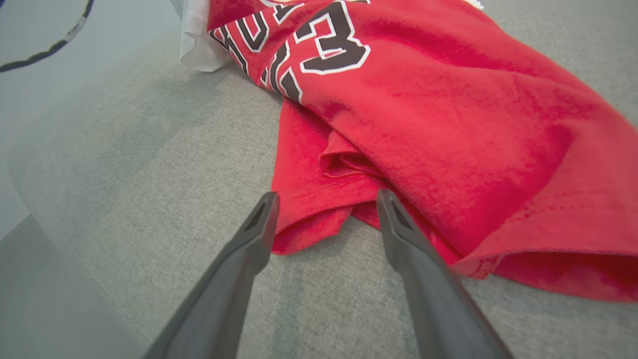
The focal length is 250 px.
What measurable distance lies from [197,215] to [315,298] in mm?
104

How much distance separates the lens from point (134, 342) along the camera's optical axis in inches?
5.82

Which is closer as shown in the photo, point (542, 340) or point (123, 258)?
point (542, 340)

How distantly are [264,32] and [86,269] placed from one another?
0.213 meters

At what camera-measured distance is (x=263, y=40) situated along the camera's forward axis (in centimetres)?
18.2

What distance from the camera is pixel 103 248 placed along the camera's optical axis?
0.171m

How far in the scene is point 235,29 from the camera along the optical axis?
0.191 meters

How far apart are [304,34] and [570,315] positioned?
7.84 inches

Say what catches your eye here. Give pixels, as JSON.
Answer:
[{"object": "hem", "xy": [319, 220]}]

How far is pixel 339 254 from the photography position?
13.0cm

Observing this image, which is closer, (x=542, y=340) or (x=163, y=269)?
(x=542, y=340)

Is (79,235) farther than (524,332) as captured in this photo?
Yes

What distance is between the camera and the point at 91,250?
6.76 inches

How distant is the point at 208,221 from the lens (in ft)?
0.554

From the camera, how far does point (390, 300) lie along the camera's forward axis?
4.40 inches

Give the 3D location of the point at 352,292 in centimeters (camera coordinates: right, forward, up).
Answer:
(1.7, 11.8, -5.5)

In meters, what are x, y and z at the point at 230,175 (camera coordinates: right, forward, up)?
(-0.065, 0.184, 0.003)
